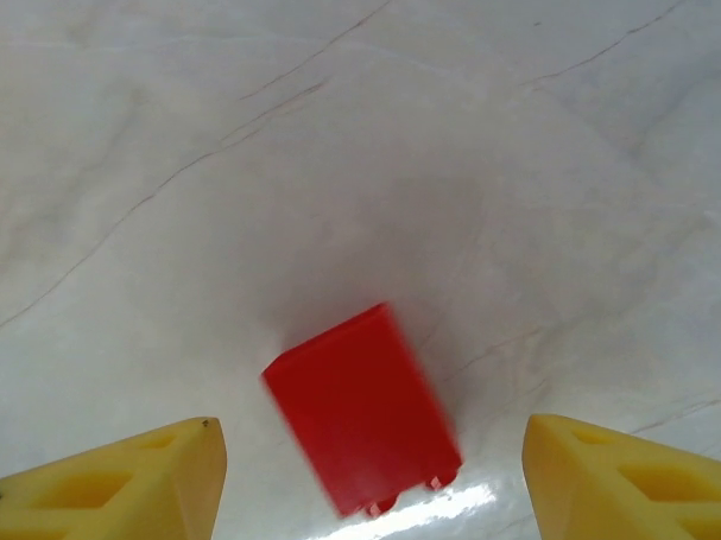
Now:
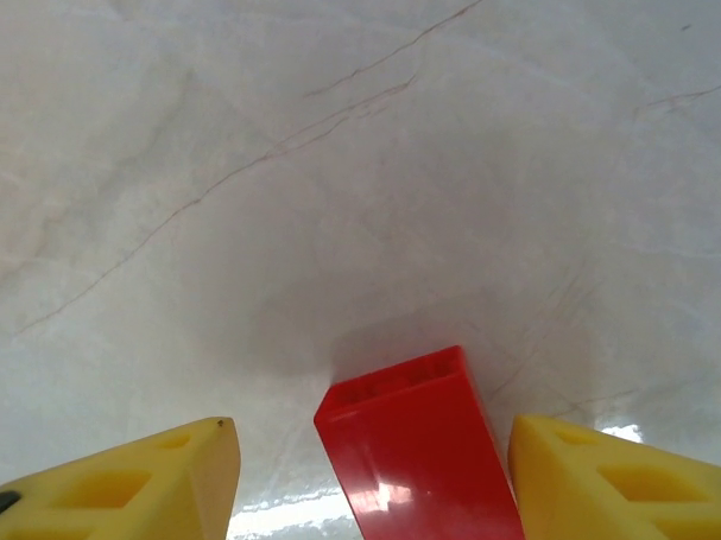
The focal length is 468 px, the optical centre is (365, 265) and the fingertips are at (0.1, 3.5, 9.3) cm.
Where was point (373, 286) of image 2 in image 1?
[307, 257]
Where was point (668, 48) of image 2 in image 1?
[525, 40]
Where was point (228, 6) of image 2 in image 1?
[169, 31]
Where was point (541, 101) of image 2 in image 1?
[430, 89]
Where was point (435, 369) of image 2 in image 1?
[369, 326]
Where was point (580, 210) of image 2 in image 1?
[473, 176]
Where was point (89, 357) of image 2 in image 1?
[59, 349]
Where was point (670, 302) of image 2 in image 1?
[558, 248]
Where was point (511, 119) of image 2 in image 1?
[408, 105]
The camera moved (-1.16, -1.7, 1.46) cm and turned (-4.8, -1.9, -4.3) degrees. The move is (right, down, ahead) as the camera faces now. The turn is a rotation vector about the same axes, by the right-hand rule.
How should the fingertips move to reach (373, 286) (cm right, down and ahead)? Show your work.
Match in image 1: (307, 257)
Lens distortion: small
With the camera's turn undone = (307, 257) rotated by (4.8, 1.9, 4.3) degrees = (325, 214)
Shift in y = 214 - 286 = -72 px
Pixels from centre = 214 - 265 = -51 px
Depth = (focal length * move down - pixels from centre * move ahead) / shift = (468 * (-1.7) - (-51) * 1.46) / (-72) = (-795.6 - (-74.46)) / (-72) = -721.14 / (-72) = 10.0 cm
Right of the camera = (x - centre x) * depth / focal length = (373 - 365) * 10.0 / 468 = 0.2 cm
Down from the camera = (y - centre y) * depth / focal length = (286 - 265) * 10.0 / 468 = 0.4 cm
Offset = (right, down, depth) - fingertips = (0.2, 0.4, 10.0) - (0.1, 3.5, 9.3) = (0.1, -3.1, 0.7) cm
Is that point where the fingertips would close? no
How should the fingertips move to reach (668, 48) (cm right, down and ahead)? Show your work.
Match in image 1: (525, 40)
Lens distortion: small
With the camera's turn undone = (525, 40) rotated by (4.8, 1.9, 4.3) degrees = (569, 1)
Shift in x = 569 - 668 = -99 px
Pixels from centre = 569 - 365 = 204 px
Depth = (focal length * move right - pixels from centre * move ahead) / shift = (468 * (-1.16) - 204 * 1.46) / (-99) = (-542.88 - 297.84) / (-99) = -840.72 / (-99) = 8.5 cm
Right of the camera = (x - centre x) * depth / focal length = (668 - 365) * 8.5 / 468 = 5.5 cm
Down from the camera = (y - centre y) * depth / focal length = (48 - 265) * 8.5 / 468 = -3.9 cm
Offset = (right, down, depth) - fingertips = (5.5, -3.9, 8.5) - (0.1, 3.5, 9.3) = (5.4, -7.4, -0.8) cm
Is that point where the fingertips would close? no
